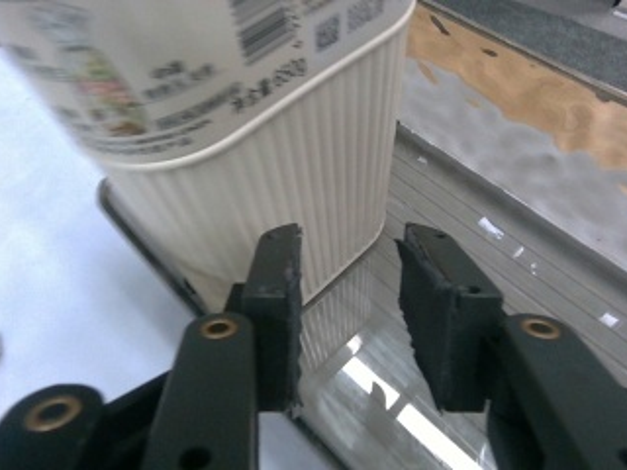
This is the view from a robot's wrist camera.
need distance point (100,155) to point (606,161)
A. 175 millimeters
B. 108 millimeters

A. 175 millimeters

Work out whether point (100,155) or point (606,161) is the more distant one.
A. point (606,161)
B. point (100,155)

A. point (606,161)

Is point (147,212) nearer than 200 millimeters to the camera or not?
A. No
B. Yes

B. Yes

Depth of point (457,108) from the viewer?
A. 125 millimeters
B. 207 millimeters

B. 207 millimeters

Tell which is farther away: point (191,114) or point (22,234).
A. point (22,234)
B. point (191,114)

A. point (22,234)

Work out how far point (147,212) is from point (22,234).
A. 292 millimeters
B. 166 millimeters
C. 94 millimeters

B. 166 millimeters

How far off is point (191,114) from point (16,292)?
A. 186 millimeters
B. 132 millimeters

A. 186 millimeters

